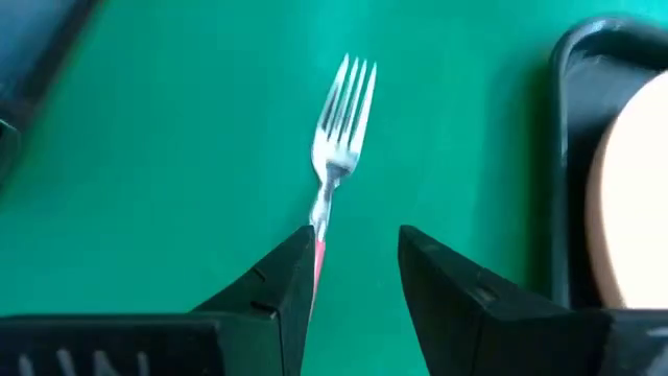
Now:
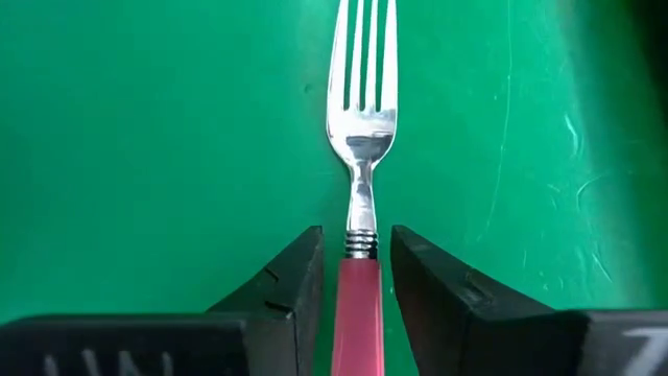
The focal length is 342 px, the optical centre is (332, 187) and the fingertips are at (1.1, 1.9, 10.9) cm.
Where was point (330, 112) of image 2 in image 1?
[316, 139]
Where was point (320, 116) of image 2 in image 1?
[308, 142]
